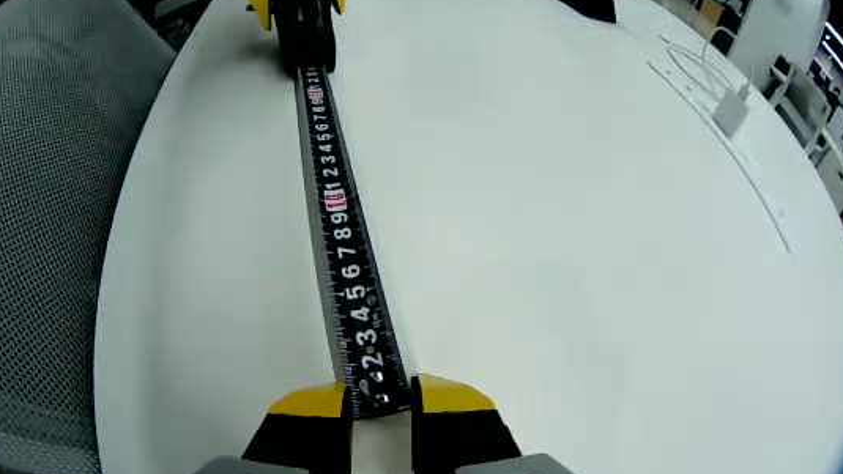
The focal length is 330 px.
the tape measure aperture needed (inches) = 1.1
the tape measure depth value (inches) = 5.3
